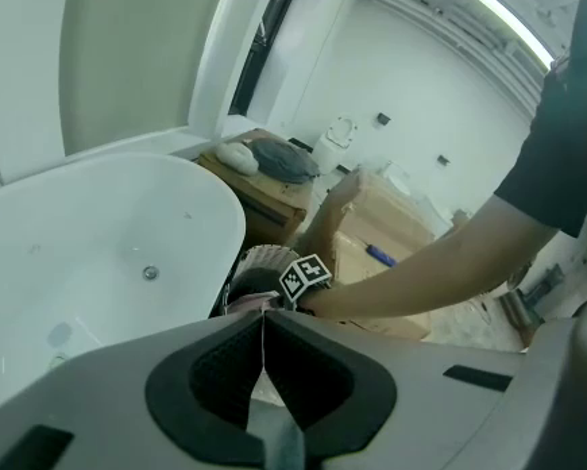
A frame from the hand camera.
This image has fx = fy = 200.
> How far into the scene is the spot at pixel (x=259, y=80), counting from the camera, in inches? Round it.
Roughly 62 in
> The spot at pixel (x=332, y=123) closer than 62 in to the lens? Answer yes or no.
No
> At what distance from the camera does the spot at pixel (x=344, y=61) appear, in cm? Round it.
Roughly 240 cm
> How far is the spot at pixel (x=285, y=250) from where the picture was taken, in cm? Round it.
Roughly 83 cm
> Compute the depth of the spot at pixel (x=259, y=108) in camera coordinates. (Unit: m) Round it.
Roughly 1.73 m
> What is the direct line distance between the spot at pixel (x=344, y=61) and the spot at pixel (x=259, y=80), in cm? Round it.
Roughly 175 cm
